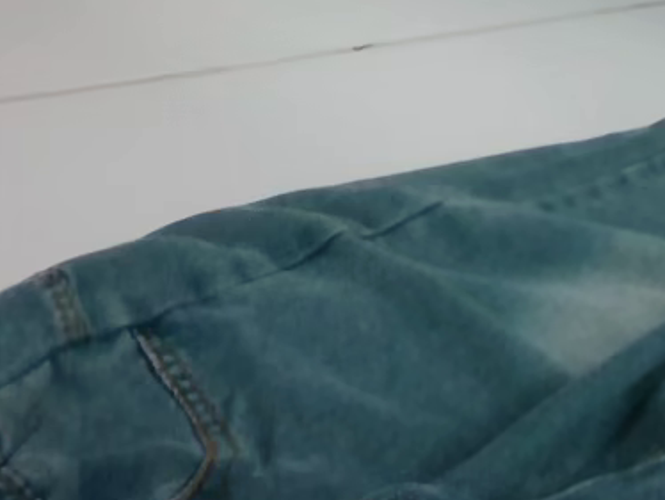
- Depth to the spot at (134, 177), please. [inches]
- Around 18.0 in.
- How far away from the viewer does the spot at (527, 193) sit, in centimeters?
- 52.8 cm, roughly.
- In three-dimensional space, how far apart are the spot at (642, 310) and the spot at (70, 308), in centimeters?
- ~24.2 cm
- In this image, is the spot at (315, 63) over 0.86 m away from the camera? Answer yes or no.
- No.
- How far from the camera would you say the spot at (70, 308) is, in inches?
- The camera is 13.0 in from the spot at (70, 308).
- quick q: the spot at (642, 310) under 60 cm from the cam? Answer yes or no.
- Yes.
